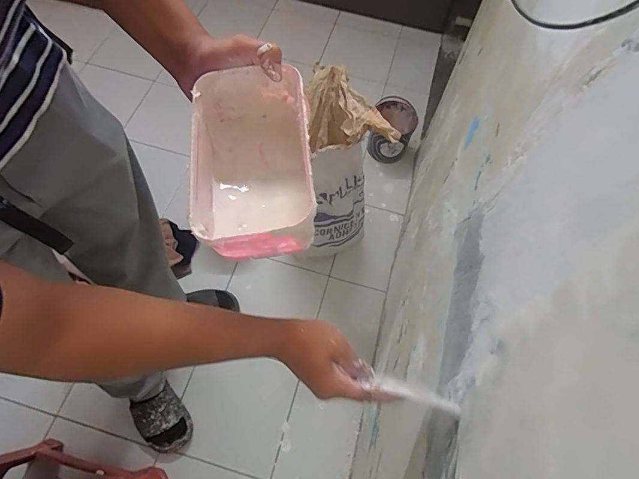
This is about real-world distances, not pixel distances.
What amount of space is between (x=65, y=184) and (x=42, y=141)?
0.249 ft

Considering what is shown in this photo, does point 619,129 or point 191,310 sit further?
point 191,310

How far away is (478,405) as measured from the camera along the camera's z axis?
39.6 cm

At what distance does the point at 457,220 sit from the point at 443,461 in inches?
14.48

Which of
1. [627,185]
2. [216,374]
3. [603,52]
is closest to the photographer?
[627,185]

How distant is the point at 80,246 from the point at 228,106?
463 mm

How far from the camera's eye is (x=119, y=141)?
727 millimetres

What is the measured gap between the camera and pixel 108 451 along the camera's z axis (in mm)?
1058

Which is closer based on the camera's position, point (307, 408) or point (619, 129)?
point (619, 129)

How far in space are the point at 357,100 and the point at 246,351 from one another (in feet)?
2.116

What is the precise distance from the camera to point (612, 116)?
0.976 ft

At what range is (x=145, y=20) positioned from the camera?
0.406 m

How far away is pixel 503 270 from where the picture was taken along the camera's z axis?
0.418m

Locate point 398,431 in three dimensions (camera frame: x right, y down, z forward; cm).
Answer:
(15.6, 38.2, 79.7)

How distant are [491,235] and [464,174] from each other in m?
0.242

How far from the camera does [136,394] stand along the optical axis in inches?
39.33

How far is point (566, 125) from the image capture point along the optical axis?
36.6 centimetres

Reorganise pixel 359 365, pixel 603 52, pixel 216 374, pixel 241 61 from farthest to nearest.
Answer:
pixel 216 374 → pixel 359 365 → pixel 241 61 → pixel 603 52

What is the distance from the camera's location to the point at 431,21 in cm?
167.4

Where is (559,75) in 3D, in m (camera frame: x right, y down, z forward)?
(0.244, -0.167, 0.408)

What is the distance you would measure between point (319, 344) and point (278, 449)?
781mm

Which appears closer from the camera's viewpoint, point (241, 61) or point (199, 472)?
point (241, 61)

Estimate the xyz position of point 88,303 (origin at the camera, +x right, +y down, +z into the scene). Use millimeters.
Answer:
(-214, 59, 372)
